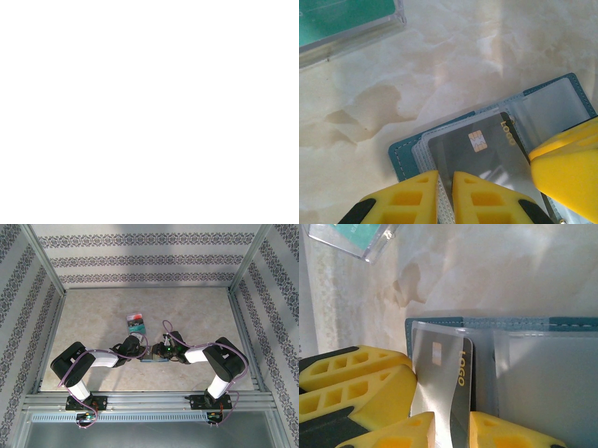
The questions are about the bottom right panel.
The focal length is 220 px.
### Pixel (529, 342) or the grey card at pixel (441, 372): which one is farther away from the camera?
the grey card at pixel (441, 372)

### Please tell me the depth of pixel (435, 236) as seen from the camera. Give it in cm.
It's about 11.6 centimeters away.

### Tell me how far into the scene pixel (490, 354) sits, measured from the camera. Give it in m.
It's about 0.084 meters away.

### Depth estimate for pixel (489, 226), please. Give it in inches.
3.4 inches or so.

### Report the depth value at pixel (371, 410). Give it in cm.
Pixel (371, 410) sits about 10.0 centimeters away.

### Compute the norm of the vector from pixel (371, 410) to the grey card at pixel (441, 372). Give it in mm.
About 37 millimeters.

